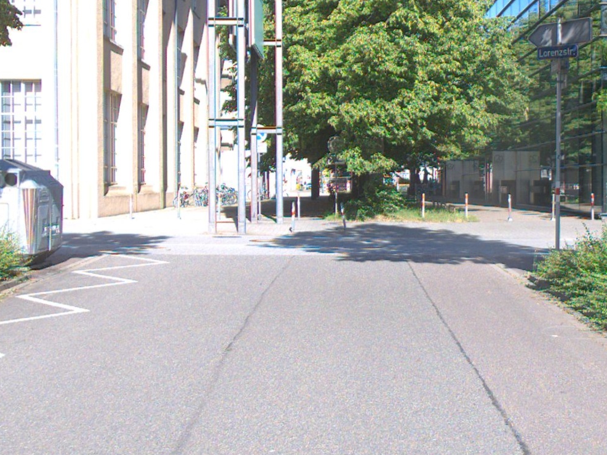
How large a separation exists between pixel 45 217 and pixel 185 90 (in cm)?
4517

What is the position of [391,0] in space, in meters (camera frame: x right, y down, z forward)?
(2.76, -6.80, 30.83)

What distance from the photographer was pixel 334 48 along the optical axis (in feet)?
107

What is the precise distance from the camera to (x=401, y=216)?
34.8 metres

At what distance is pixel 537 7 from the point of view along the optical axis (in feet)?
228

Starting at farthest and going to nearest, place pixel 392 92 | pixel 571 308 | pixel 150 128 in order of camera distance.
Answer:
1. pixel 150 128
2. pixel 392 92
3. pixel 571 308

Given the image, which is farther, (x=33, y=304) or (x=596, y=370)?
(x=33, y=304)

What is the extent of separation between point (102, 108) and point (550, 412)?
31.3 meters

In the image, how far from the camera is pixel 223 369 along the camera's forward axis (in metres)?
8.12

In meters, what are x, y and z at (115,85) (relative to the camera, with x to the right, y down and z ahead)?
(-7.46, -5.38, 39.79)

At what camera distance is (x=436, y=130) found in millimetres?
36591

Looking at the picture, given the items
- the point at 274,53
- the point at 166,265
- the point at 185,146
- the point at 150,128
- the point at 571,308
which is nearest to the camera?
the point at 571,308

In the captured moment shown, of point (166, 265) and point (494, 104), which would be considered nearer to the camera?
point (166, 265)

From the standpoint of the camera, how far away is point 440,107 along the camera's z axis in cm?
3386

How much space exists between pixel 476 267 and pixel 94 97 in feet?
74.8

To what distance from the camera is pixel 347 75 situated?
3225 cm

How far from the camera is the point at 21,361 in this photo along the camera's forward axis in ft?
29.2

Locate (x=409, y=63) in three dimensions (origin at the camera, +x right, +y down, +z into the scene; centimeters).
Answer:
(339, -498, 3124)

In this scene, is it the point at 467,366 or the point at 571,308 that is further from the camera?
the point at 571,308

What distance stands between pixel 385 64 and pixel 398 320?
20.7 m

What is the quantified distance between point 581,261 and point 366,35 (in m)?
19.8

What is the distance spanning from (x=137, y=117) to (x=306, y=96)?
38.8ft

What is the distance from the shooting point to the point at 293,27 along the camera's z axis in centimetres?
3551
